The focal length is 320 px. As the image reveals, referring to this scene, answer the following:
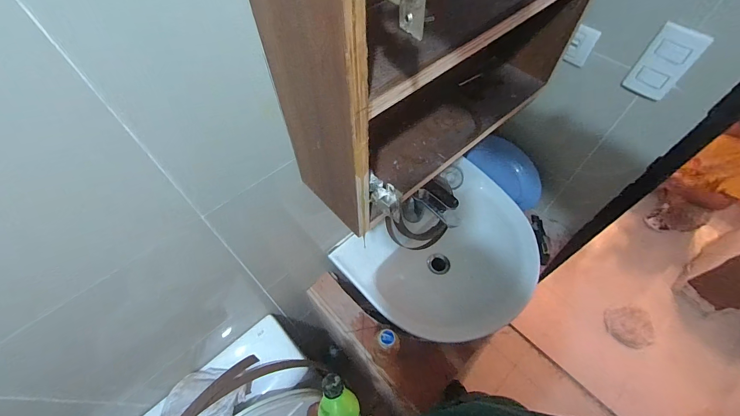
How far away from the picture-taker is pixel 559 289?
1.51 m

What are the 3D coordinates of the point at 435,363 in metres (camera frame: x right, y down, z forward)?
(0.148, 0.352, 0.736)

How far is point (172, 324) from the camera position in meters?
0.68

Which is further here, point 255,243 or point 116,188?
point 255,243

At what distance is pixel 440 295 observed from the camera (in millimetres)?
829

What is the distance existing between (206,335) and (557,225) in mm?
927

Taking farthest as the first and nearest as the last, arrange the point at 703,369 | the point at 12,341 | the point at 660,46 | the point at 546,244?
the point at 703,369, the point at 546,244, the point at 660,46, the point at 12,341

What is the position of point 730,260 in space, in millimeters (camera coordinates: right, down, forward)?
(1365, 198, 1228)

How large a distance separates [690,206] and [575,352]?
78.5 cm

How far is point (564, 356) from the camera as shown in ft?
4.56

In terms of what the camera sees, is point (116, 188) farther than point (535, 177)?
No

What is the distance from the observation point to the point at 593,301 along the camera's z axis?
1.47 meters

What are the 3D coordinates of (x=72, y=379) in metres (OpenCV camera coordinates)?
(-0.486, 0.280, 0.530)

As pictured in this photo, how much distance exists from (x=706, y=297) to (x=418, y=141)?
64.74 inches

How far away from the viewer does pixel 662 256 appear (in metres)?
1.48

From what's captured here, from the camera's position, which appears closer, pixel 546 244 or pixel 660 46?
pixel 660 46

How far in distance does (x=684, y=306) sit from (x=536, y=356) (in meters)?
0.72

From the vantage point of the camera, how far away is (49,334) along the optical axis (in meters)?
0.50

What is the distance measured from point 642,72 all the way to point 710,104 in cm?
11.2

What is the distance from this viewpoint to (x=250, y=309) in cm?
78.6

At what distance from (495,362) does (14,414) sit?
56.51 inches

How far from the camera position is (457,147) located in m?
0.54

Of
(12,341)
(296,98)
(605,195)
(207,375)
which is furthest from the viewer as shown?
(605,195)
